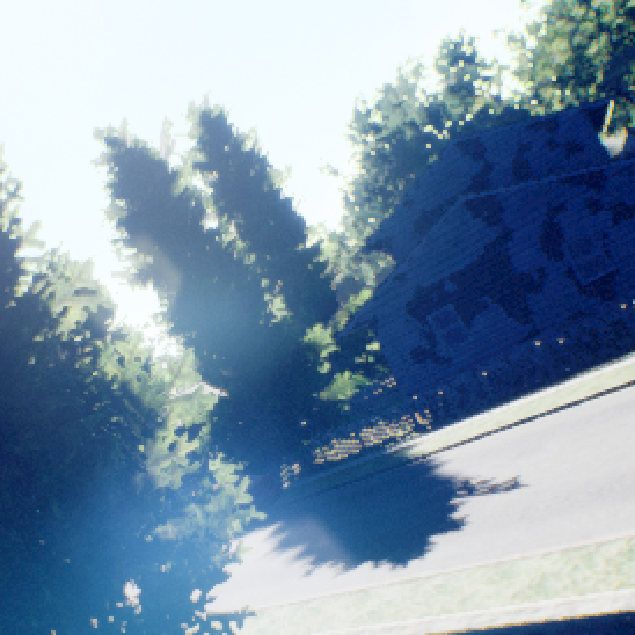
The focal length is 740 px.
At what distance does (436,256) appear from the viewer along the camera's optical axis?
2879 centimetres

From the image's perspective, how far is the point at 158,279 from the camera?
2870cm

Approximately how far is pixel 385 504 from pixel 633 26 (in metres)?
56.3

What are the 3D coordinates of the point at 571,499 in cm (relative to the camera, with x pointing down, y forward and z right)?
(292, 1205, 387)

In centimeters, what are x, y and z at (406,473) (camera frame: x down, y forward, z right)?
(436, 2046, 233)

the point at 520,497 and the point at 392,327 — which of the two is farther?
the point at 392,327

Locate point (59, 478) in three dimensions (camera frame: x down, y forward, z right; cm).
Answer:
(219, 944, -350)

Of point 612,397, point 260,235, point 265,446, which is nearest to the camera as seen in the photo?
point 612,397

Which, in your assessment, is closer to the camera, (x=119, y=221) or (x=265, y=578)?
(x=265, y=578)

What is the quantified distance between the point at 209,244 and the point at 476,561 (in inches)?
759

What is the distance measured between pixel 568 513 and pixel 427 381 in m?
17.8

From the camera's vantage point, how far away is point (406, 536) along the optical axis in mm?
14296

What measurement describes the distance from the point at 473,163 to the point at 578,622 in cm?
3328

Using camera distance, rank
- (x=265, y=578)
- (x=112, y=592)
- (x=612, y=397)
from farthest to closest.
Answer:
(x=612, y=397)
(x=265, y=578)
(x=112, y=592)

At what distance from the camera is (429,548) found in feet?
42.4

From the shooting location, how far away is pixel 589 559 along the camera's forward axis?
920 cm

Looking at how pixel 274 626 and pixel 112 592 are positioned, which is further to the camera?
pixel 274 626

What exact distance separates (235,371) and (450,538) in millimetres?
18279

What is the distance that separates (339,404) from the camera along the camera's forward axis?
30465 millimetres

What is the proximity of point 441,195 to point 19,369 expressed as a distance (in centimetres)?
3175

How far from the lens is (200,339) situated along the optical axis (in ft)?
91.9

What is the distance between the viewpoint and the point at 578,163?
3669 centimetres

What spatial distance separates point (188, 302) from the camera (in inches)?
1128
